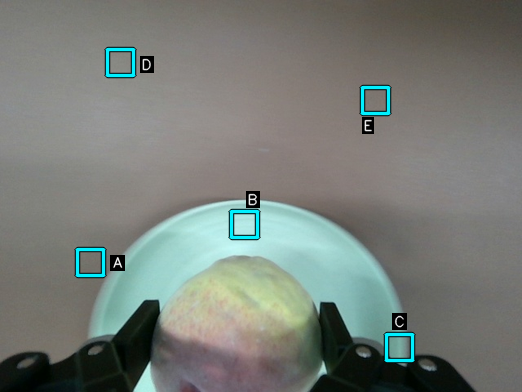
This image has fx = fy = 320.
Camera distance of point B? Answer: 23.8 centimeters
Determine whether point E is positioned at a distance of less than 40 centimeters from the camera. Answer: yes
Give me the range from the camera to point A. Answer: 25.1 centimeters
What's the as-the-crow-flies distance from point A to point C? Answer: 24.7 centimeters
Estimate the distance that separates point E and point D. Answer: 19.6 centimeters
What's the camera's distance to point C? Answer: 23.1 centimeters
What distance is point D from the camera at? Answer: 23.8 centimeters
